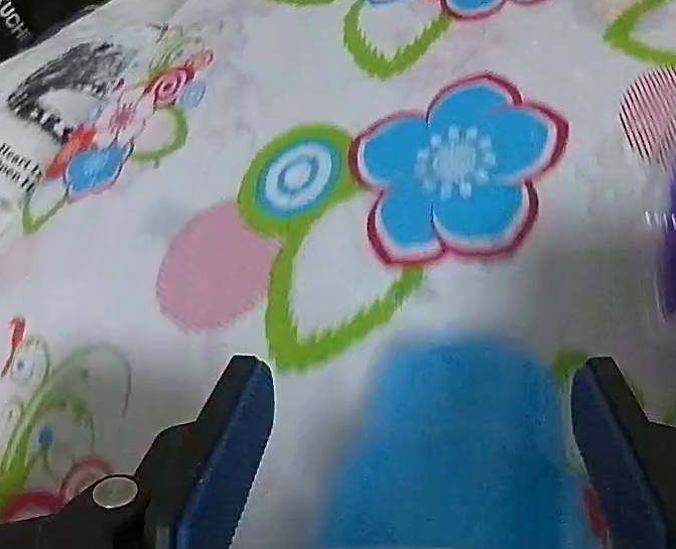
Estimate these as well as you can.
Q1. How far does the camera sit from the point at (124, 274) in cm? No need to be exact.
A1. 27

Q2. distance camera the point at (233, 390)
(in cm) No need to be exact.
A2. 11

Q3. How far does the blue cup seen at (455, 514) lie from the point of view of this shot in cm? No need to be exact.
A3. 18

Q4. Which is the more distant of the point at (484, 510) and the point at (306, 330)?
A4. point at (306, 330)

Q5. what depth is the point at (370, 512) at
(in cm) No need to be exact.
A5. 19

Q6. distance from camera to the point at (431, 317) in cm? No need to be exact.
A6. 21

